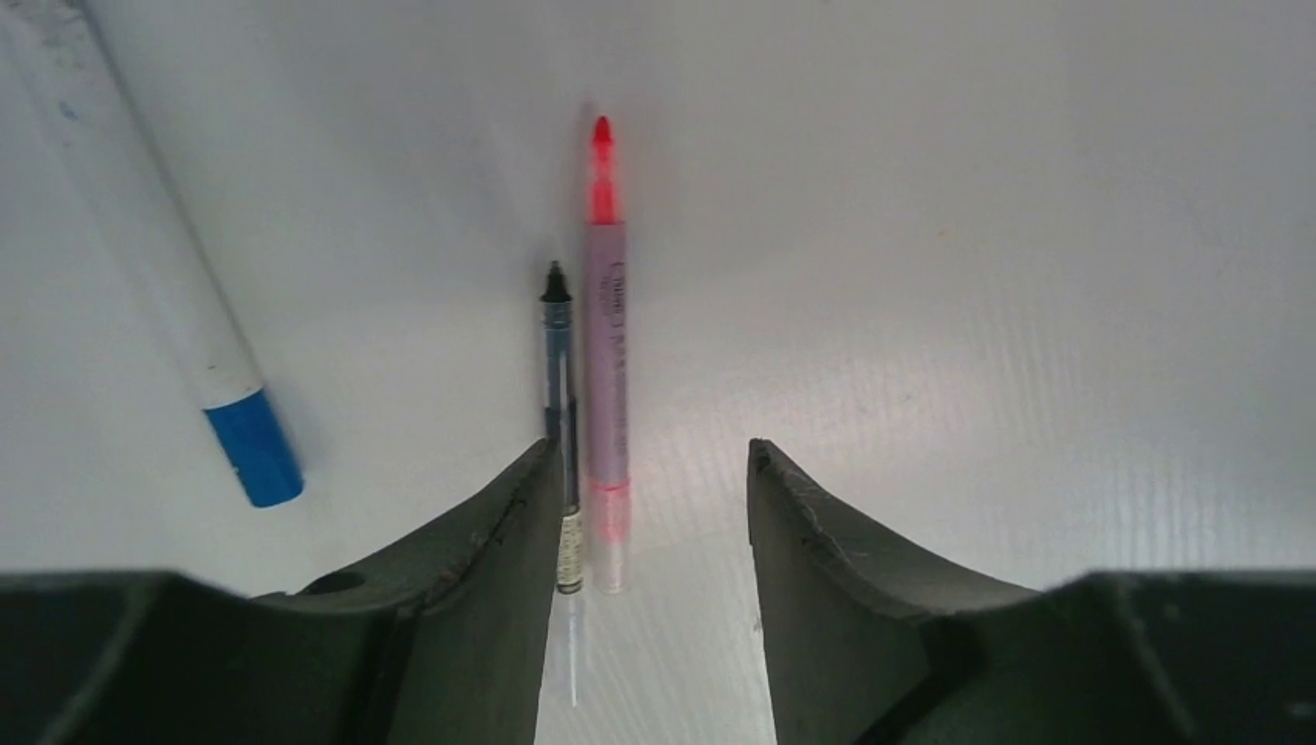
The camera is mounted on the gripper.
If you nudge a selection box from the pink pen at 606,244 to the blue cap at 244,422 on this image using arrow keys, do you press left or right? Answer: left
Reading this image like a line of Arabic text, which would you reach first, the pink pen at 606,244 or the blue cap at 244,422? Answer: the pink pen
